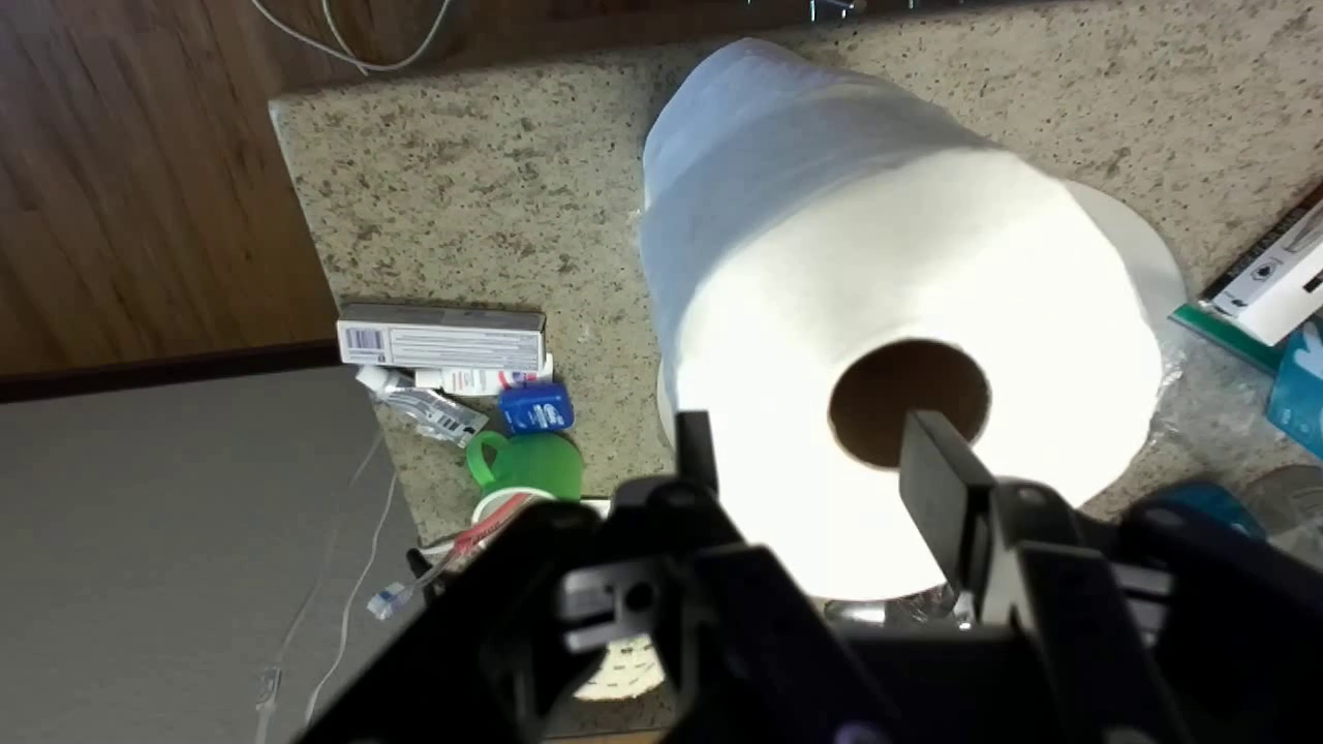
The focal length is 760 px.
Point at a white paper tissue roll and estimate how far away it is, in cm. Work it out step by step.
Position in the image: (921, 287)
Endpoints: (676, 402), (1062, 186)
Size in the image = sqrt((1062 - 676)^2 + (402 - 186)^2) = 442 px
Real size: about 10.4 cm
Depth = focal length * real size / size in the image = 760 * 10.4 / 442 = 17.9 cm
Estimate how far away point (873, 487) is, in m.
0.203
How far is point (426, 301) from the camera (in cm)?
55.7
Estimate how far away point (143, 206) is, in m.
1.421
